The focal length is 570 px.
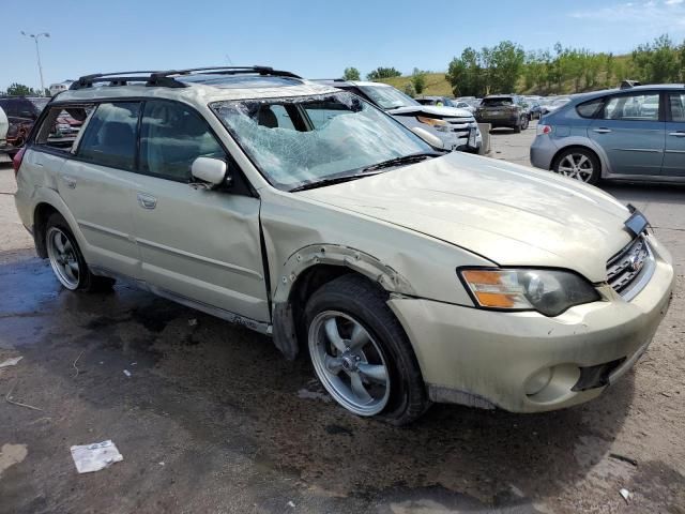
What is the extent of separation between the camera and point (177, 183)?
354 centimetres

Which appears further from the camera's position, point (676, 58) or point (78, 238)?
point (676, 58)

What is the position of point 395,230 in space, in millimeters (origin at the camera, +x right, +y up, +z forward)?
(241, 119, 2615)

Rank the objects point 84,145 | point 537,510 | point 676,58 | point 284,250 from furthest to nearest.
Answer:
point 676,58 > point 84,145 > point 284,250 > point 537,510

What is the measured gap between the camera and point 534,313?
2.34 metres

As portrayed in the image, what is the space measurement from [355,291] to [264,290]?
0.66m

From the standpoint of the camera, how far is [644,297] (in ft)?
8.68

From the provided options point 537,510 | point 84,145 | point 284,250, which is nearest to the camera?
point 537,510

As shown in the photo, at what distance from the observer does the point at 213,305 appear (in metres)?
3.55

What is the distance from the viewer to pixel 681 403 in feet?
9.89

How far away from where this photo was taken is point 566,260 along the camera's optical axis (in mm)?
2475

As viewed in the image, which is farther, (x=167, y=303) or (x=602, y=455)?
(x=167, y=303)

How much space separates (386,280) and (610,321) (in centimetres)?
95

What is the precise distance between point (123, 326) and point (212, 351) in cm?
94

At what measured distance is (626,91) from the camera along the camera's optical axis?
827 centimetres

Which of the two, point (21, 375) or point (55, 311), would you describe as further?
point (55, 311)

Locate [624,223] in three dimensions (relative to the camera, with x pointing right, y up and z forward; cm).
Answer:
(150, 18, 305)

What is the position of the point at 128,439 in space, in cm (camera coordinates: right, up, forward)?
(-109, -93, 292)

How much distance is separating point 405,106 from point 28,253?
720 centimetres

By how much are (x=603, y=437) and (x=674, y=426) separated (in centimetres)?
38

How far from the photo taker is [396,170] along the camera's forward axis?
3463 millimetres

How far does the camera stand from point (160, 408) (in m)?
3.20

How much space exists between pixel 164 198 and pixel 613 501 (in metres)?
2.88
